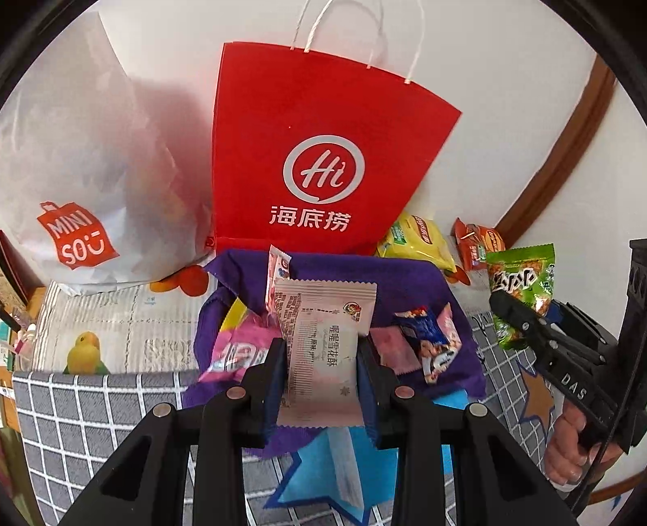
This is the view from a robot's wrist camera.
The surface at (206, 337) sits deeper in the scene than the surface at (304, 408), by 4.5 inches.
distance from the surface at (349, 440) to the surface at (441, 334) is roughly 6.1 inches
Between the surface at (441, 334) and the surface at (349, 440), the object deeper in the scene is the surface at (441, 334).
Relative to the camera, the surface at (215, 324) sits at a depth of 8.9 inches.
